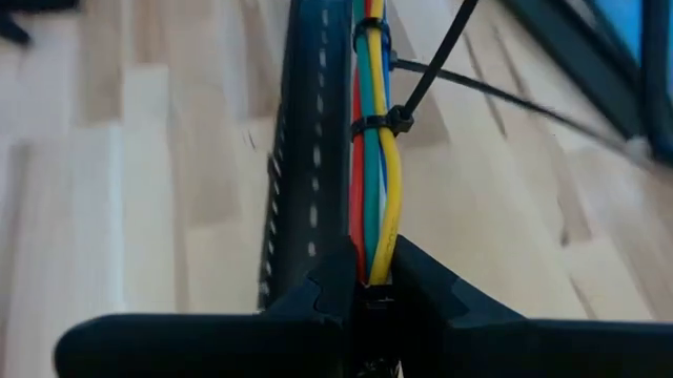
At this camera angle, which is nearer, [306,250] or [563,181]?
[306,250]

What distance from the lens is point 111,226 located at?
25.2 centimetres

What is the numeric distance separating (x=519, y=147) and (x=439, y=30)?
0.457 feet

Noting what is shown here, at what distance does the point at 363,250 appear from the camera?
8.9 centimetres

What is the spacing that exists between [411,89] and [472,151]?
0.250 feet

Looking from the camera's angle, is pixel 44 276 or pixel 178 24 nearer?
pixel 44 276

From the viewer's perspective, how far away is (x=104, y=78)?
30.3cm

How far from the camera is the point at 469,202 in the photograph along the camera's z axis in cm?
26.4

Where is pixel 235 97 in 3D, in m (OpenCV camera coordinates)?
(-0.092, -0.084, 0.299)

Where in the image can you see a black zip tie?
(382, 124)

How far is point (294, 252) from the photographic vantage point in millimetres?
243

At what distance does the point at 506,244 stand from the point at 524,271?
0.022 meters

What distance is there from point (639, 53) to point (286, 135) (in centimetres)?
33.9

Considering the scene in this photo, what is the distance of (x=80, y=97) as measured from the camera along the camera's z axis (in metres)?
0.295

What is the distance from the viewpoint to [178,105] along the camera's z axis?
0.294 metres

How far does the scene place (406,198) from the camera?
26.3 cm

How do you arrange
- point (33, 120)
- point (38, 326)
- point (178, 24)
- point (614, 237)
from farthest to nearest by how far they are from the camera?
1. point (178, 24)
2. point (33, 120)
3. point (614, 237)
4. point (38, 326)

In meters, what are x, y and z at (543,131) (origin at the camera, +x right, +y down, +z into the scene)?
(0.174, -0.052, 0.289)
